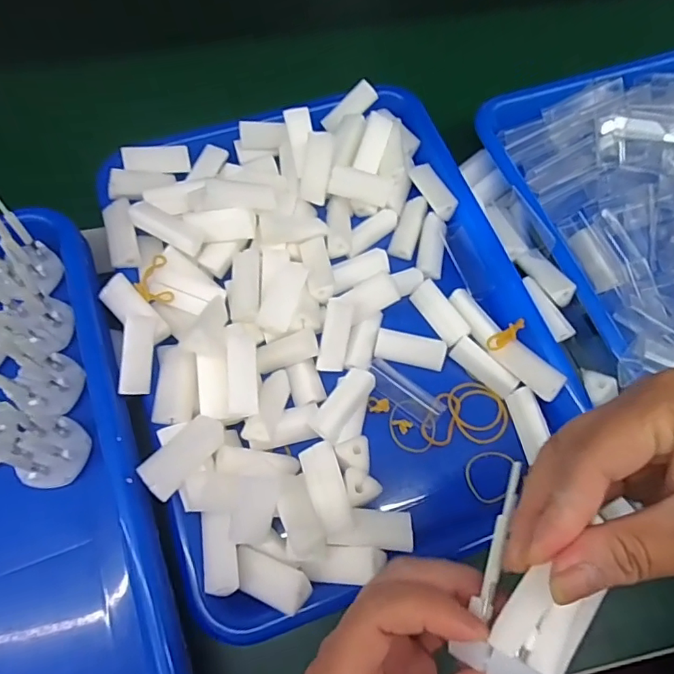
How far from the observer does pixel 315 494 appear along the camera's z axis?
26.8 cm

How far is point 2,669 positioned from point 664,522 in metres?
0.302

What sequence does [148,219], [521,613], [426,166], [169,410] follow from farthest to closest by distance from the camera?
[426,166] → [148,219] → [169,410] → [521,613]

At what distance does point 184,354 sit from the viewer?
29.6cm

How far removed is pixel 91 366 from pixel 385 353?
0.179 meters

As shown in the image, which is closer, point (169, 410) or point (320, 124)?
point (169, 410)

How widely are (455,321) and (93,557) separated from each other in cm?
25.6

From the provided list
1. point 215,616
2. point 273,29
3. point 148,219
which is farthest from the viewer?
point 273,29

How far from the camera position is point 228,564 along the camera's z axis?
0.265 m

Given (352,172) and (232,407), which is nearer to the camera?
(232,407)

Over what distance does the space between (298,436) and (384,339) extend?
87 millimetres

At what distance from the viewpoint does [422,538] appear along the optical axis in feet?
0.969

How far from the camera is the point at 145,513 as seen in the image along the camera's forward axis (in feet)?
0.871

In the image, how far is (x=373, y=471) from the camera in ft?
1.017

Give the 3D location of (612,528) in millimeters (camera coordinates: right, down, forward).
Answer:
(91, 63, 168)

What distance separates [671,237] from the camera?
0.358 m

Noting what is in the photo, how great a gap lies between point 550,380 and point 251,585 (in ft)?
0.681

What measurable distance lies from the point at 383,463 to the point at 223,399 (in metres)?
0.104

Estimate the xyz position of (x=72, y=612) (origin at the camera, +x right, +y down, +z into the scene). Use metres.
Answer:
(-0.136, 0.141, 0.261)

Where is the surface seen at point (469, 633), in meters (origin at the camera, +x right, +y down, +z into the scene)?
(0.046, 0.103, 0.177)

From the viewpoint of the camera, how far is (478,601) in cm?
18.9

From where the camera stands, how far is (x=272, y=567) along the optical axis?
0.268 m

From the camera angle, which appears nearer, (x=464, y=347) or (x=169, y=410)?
(x=169, y=410)
